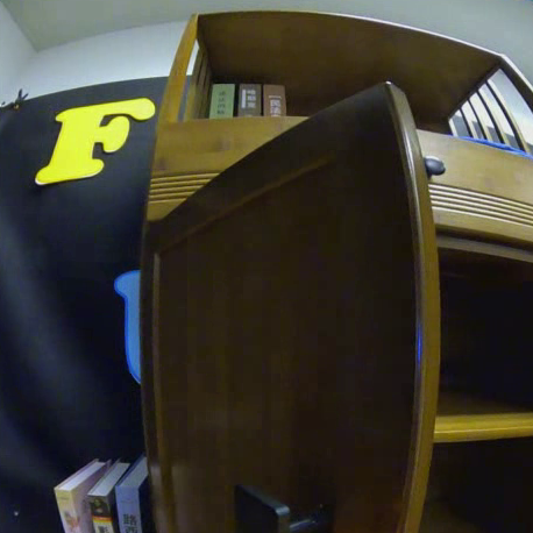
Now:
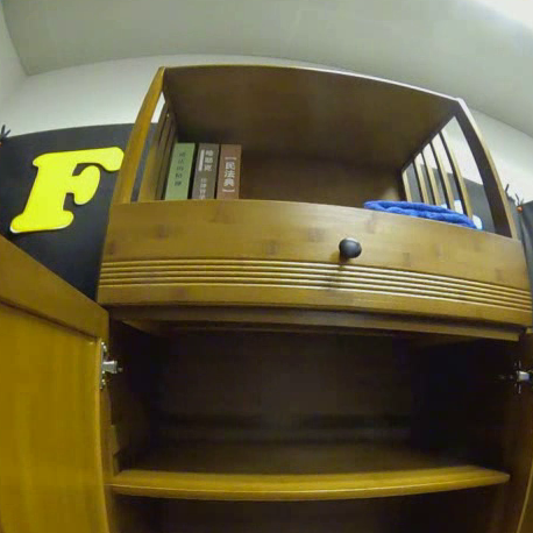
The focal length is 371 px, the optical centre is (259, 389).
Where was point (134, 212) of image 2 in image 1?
[184, 130]
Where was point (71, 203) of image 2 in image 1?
[101, 151]
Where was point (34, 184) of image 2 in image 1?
[59, 137]
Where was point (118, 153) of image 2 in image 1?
[147, 102]
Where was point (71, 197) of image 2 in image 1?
[100, 146]
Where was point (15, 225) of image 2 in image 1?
[41, 177]
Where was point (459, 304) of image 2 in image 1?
out of view
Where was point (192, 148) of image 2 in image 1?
[232, 88]
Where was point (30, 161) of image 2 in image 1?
[53, 117]
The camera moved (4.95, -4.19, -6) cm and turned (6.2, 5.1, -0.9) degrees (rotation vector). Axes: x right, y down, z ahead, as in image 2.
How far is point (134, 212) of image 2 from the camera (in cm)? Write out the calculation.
Match in image 1: (184, 130)
Lens distortion: too large to triangulate
Depth by eye ≈ 39.1 cm
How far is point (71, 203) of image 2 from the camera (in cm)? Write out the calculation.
Match in image 1: (101, 151)
Lens distortion: too large to triangulate
Depth by eye ≈ 77.3 cm
